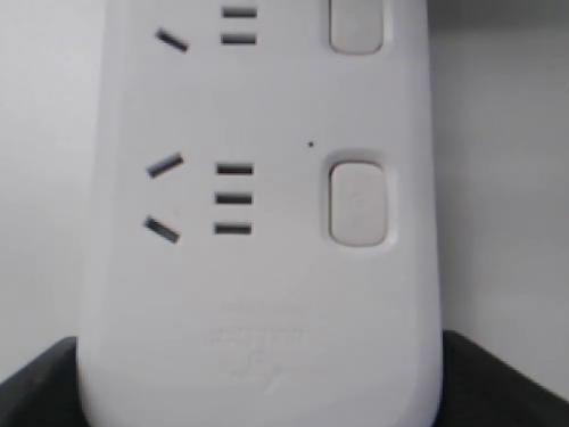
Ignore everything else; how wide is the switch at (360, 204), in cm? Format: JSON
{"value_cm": 1.1}
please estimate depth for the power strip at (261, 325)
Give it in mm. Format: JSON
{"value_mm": 104}
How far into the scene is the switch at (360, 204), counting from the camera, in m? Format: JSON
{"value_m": 0.110}
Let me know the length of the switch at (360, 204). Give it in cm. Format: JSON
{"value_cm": 1.7}
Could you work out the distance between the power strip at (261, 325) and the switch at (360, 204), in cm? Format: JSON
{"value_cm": 3.1}
